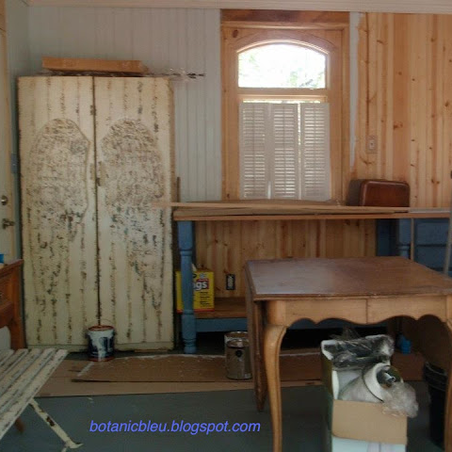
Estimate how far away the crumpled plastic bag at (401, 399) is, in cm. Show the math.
Edge pixels: (402, 381), (402, 415)
Physical span ≈ 14.3 cm
Apparent span = 415 − 381 = 34 px
Focal length ≈ 650 px
Depth = focal length × physical span / apparent span = 650 × 14.3 / 34 = 273.4 cm
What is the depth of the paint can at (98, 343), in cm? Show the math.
Edge pixels: (100, 325), (100, 361)
Physical span ≈ 26.3 cm
Apparent span = 361 − 325 = 36 px
Depth = focal length × physical span / apparent span = 650 × 26.3 / 36 = 474.9 cm
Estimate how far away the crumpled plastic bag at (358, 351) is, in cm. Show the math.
Edge pixels: (323, 355), (394, 348)
Physical span ≈ 32.1 cm
Apparent span = √((394 − 323)² + (355 − 348)²) = 71 px
Depth = focal length × physical span / apparent span = 650 × 32.1 / 71 = 293.9 cm
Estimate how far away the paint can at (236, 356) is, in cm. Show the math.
Edge pixels: (235, 331), (239, 380)
Physical span ≈ 32.3 cm
Apparent span = √((239 − 235)² + (380 − 331)²) = 49 px
Depth = focal length × physical span / apparent span = 650 × 32.3 / 49 = 428.5 cm
